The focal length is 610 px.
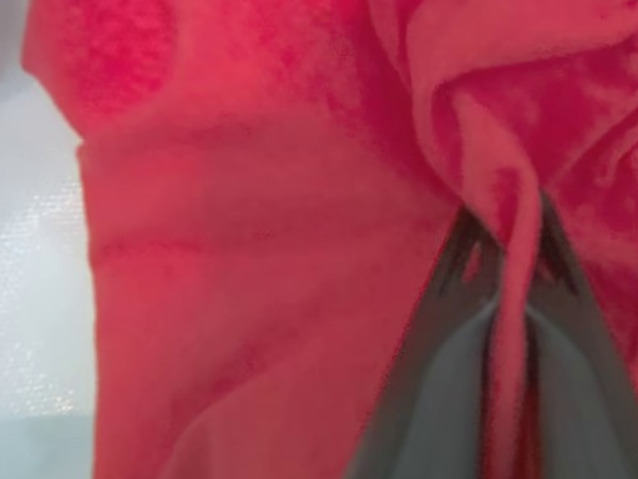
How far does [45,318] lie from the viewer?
153 millimetres

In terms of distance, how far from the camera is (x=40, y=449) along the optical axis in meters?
0.16

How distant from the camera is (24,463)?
0.16m

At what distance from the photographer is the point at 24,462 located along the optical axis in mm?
158
